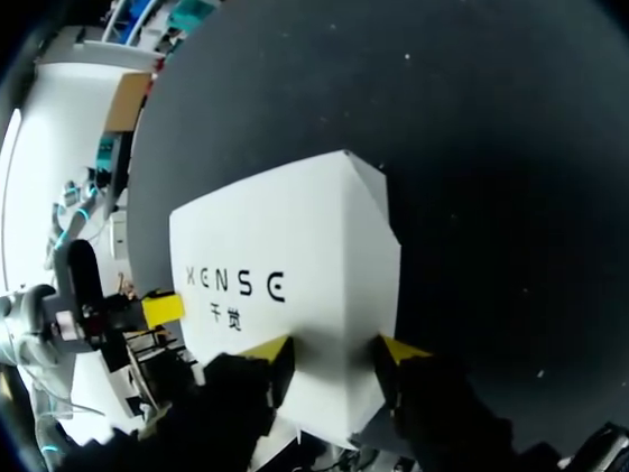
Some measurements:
Query: How much distance separates the camera from the point at (451, 99)? Give it in centimetres. Digits only.
Result: 9.9
Query: Say which is nearer to the lens: the point at (204, 174) or the point at (392, 236).
Result: point at (392, 236)
Query: Find the distance between the point at (295, 239) and the camera. Give it in centimetres. Digits only.
Result: 10.6
Query: Measure the point at (204, 174) to the point at (451, 99), straight line. Give it in centimetres. Digits only.
Result: 24.4
Query: For this image, is the point at (524, 175) less than 16cm away from the camera? (yes/no)
Result: Yes
Query: Which of the point at (260, 164) and the point at (221, 255) is at the greater distance from the camera?
Result: point at (260, 164)
Query: Determine the distance from the point at (392, 236) to the point at (221, 255). Give it in centimetres. Digits only.
Result: 10.3
Query: The point at (295, 239) from the point at (260, 164), distance? Give it in centimetres. Digits only.
Result: 10.5
